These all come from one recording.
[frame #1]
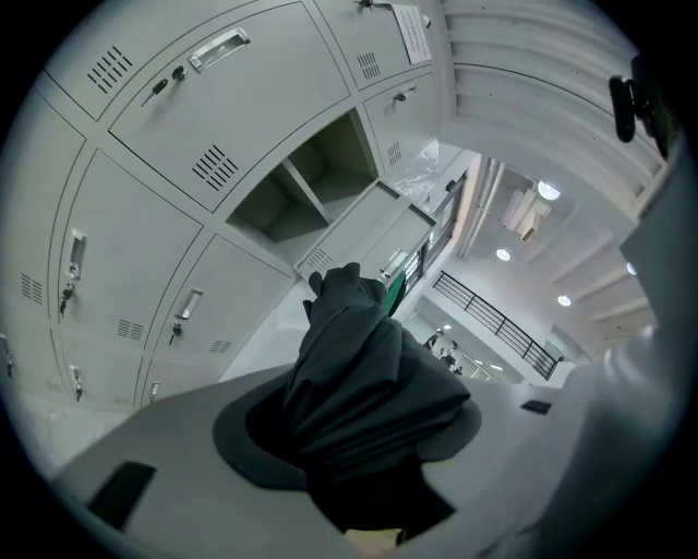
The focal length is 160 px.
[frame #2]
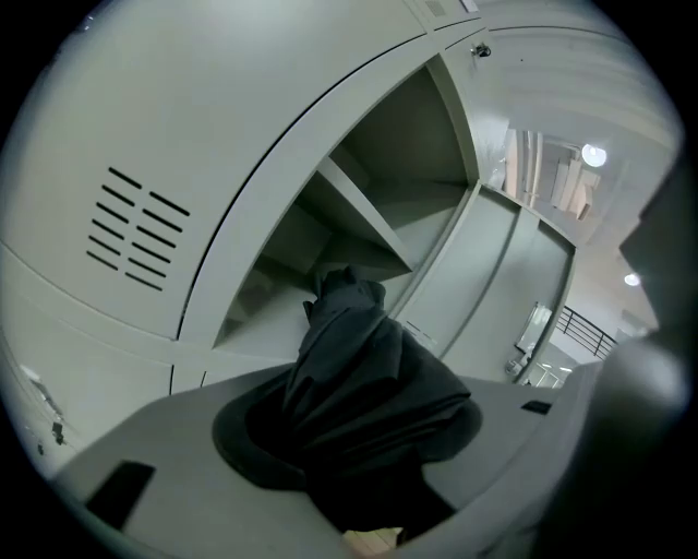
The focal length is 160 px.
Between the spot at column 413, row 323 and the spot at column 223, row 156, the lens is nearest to the spot at column 223, row 156.
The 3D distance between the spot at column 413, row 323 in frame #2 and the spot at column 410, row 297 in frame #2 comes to 4.7 cm.
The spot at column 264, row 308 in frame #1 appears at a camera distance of 49.8 cm.
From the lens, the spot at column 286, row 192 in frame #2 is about 9.8 cm away.
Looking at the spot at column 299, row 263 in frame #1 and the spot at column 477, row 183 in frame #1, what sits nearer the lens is the spot at column 299, row 263 in frame #1.
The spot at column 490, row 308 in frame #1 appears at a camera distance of 450.5 cm.
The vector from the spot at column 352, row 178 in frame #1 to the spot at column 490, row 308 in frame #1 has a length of 634.6 cm.
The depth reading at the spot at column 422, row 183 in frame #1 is 87.4 cm.
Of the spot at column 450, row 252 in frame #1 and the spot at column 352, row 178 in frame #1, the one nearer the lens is the spot at column 352, row 178 in frame #1.
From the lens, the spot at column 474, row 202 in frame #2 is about 26.1 cm away.
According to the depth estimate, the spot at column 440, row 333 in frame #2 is 25.0 cm from the camera.
